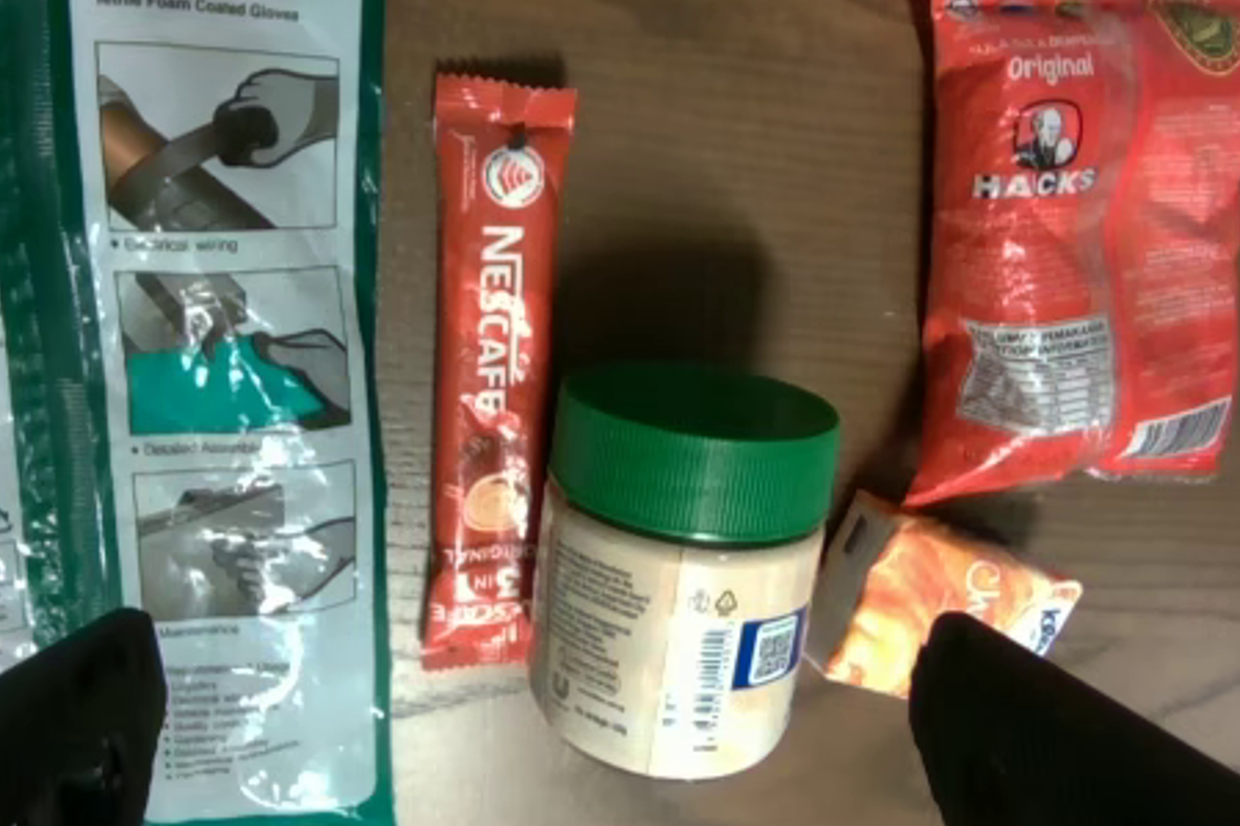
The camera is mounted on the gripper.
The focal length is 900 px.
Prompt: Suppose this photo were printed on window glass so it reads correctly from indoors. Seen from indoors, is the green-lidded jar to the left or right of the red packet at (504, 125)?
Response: Right

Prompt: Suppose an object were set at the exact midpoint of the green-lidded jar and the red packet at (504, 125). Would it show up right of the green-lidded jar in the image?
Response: No

